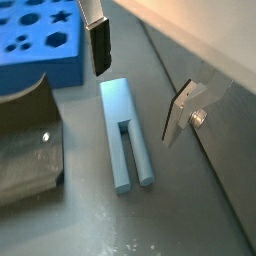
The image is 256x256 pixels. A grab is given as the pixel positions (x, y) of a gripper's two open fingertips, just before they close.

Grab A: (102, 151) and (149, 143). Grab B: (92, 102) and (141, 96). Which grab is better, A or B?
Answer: A

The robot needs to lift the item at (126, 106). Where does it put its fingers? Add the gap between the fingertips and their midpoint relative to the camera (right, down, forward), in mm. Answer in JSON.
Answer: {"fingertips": [[99, 135], [144, 124]], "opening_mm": 74, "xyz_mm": [-4, 2, 251]}

